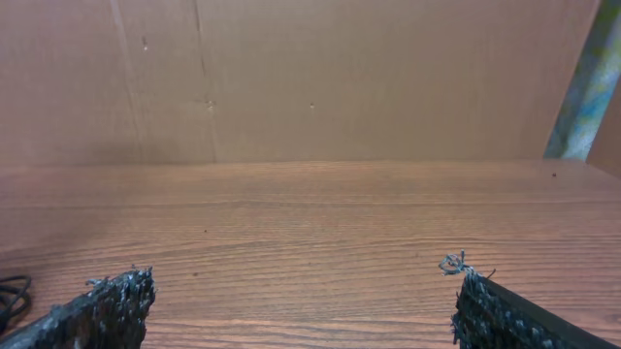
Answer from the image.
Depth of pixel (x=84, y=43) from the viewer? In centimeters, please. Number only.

54.5

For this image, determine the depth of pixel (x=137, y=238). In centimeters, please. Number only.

41.4

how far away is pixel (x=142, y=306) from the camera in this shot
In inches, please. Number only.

3.5

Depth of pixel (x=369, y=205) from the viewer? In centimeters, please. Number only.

48.3

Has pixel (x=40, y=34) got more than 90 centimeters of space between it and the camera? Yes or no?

no

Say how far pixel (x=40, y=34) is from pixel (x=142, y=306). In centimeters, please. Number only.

67.1

